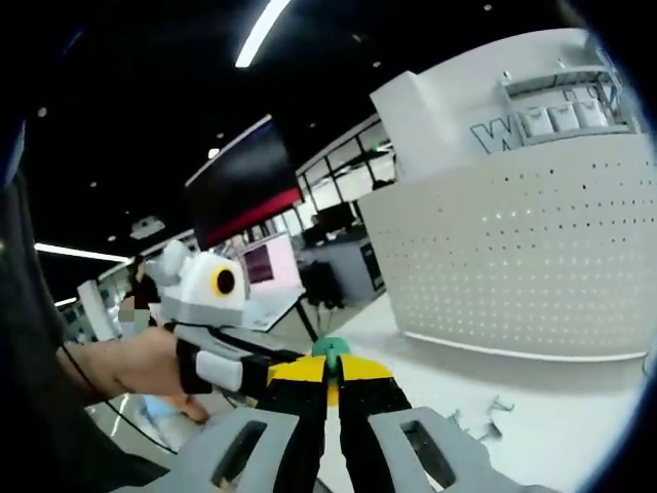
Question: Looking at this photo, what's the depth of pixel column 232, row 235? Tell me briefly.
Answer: Pixel column 232, row 235 is at a depth of 32.3 inches.

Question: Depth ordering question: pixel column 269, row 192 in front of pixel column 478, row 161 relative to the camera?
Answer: no

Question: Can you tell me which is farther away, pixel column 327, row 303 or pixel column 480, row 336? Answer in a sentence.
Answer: Ranking pixel column 327, row 303 and pixel column 480, row 336 by depth, the farther comes out as pixel column 327, row 303.

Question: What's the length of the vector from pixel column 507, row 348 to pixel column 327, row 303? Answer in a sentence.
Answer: The vector from pixel column 507, row 348 to pixel column 327, row 303 has a length of 101.3 inches.

